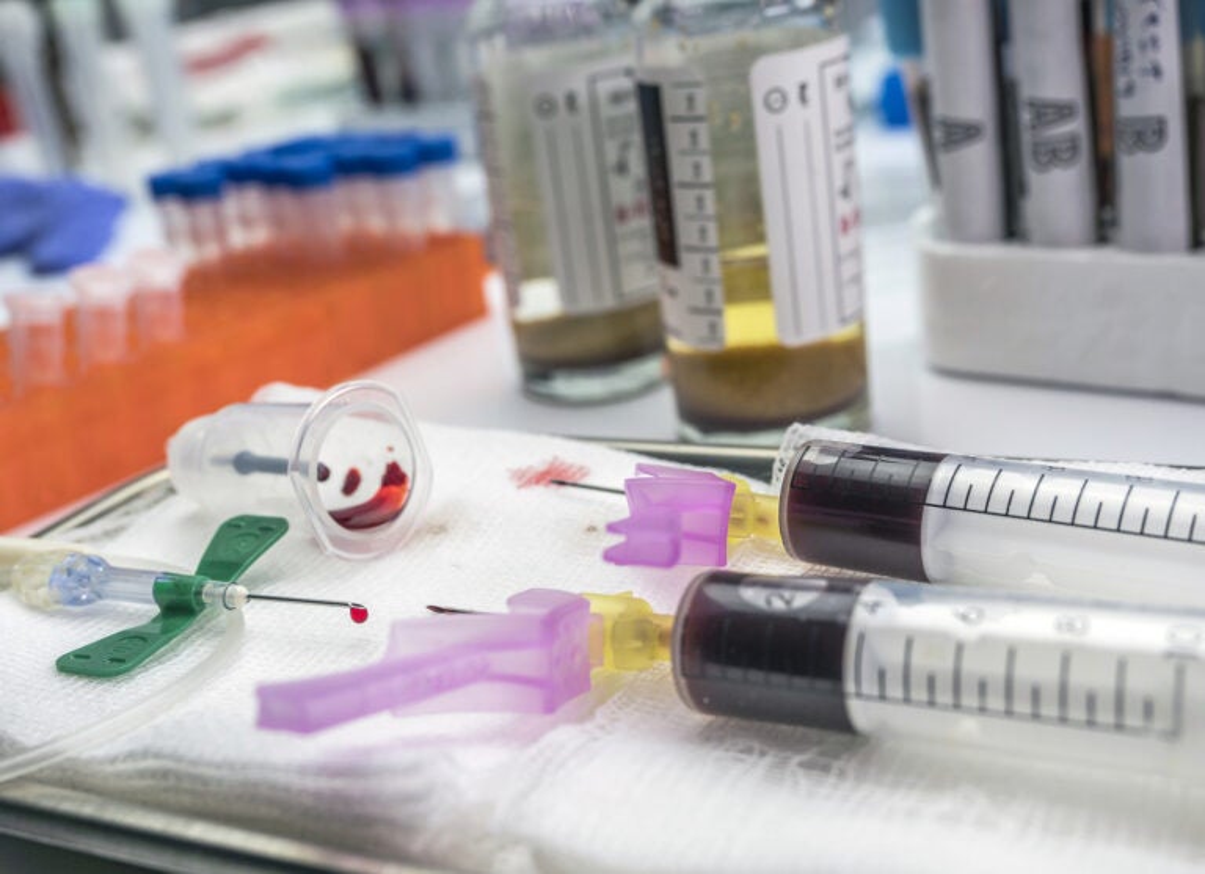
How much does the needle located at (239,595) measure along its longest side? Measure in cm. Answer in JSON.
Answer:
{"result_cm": 2.2}
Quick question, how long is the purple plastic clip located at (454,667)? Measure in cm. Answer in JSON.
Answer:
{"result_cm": 4.7}
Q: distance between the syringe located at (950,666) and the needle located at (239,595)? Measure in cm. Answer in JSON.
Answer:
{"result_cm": 11.4}
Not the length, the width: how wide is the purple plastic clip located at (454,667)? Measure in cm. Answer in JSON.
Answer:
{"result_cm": 1.3}
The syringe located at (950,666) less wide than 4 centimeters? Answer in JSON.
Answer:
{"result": true}
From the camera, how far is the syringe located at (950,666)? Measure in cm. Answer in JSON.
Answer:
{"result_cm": 28.6}
